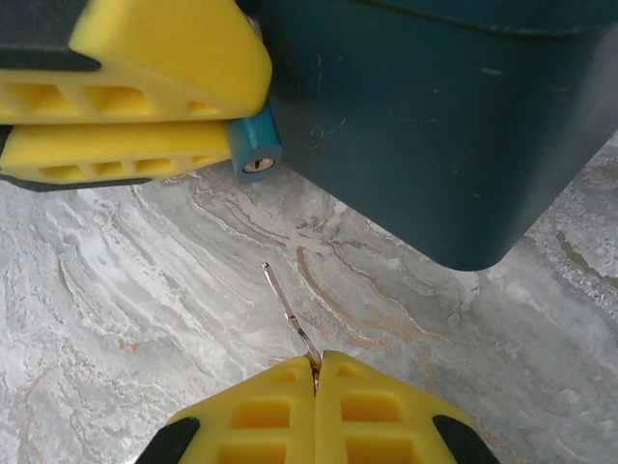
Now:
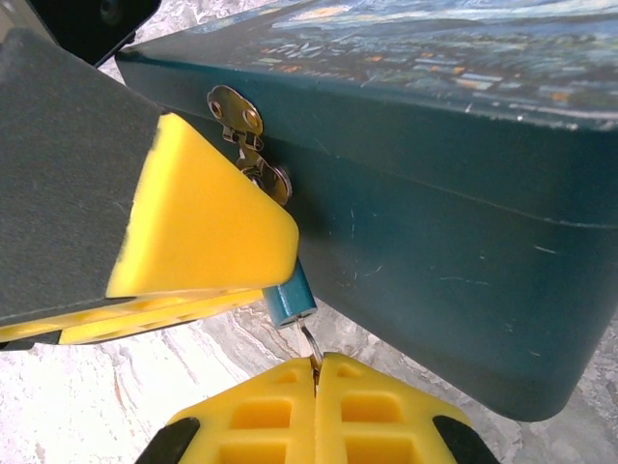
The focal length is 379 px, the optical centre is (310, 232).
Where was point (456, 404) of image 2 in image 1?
[419, 261]
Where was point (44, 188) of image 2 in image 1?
out of view
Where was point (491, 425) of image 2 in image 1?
[452, 277]
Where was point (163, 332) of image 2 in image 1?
[114, 217]
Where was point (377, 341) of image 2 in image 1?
[343, 211]
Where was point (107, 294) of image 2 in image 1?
moved
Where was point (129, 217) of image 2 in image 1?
out of view
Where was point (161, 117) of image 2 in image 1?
out of view
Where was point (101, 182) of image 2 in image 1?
out of view
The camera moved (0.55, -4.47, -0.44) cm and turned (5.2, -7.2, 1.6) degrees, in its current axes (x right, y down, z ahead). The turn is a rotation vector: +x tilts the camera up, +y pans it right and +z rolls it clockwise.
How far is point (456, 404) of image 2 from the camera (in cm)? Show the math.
In image 1: (419, 261)
Lens distortion: small
Without the rotation = (419, 261) rotated by (-5.2, 7.2, -1.6) degrees = (476, 294)
Parallax in y = 294 - 404 = -110 px
Pixels from centre = 294 - 232 = 62 px
Depth = (focal length · move down - pixels from centre · move ahead) / parallax = (379 · (-4.47) - 62 · (-0.44)) / (-110) = (-1694.13 - (-27.28)) / (-110) = -1666.85 / (-110) = 15.2 cm
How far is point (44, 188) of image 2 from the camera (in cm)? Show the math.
In image 1: out of view, so can't triangulate
Depth by eye ≈ 6.2 cm
